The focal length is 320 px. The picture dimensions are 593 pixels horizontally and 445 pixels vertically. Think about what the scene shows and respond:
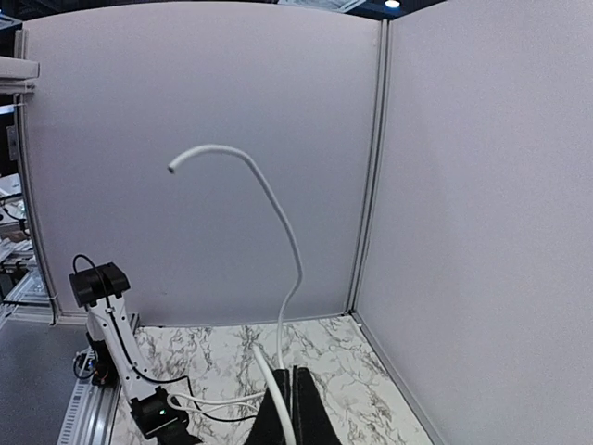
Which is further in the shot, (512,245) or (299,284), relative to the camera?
(299,284)

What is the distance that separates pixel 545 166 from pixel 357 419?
65.0 cm

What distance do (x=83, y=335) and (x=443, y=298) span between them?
3.279 ft

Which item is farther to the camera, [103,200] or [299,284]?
[299,284]

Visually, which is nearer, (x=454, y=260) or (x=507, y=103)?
(x=507, y=103)

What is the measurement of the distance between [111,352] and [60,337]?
56.0cm

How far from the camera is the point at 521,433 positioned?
0.365 meters

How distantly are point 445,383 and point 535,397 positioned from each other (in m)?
0.250

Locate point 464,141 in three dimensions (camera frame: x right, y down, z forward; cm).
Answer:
(35.4, -15.8, 56.6)

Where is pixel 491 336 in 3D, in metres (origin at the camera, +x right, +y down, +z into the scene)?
(0.375, 0.216, 0.483)

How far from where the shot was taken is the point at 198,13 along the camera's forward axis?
0.697 meters

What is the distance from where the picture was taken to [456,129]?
1.931ft

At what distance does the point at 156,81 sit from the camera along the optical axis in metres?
0.735

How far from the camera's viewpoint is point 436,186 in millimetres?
664

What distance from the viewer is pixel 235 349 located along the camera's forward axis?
2.799 ft

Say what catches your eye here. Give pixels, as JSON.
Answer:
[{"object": "white cable", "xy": [295, 250]}]

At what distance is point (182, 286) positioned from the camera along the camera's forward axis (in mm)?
946

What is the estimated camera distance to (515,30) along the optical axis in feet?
1.281
